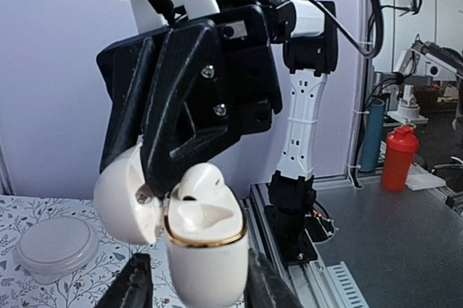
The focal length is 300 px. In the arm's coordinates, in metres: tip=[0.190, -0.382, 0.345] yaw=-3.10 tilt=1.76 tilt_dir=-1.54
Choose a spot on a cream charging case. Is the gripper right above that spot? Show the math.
Cream charging case: pixel (201, 217)
Spot straight below the gripper: (198, 264)
Offset right in the picture ≈ 0.003 m
Offset up in the picture ≈ -0.008 m (measured parallel to the ground, though from here the point appears above the landing spot)
Picture right, in the arm's axes = (cos(yaw), sin(yaw)) = (cos(-3.10), sin(-3.10)) = (-0.999, -0.042)
Picture up, in the arm's axes = (-sin(yaw), cos(yaw)) = (0.042, -0.999)
Move = offset right × picture right + offset up × picture up = 0.003 × (-0.999, -0.042) + (-0.008) × (0.042, -0.999) = (-0.003, 0.008) m
New position = tip + move = (0.190, -0.382) + (-0.003, 0.008) = (0.187, -0.374) m
Distance to move = √((-0.003)² + 0.008²) = 0.009 m
Lined up (within 0.02 m)? 0.009 < 0.02, so yes
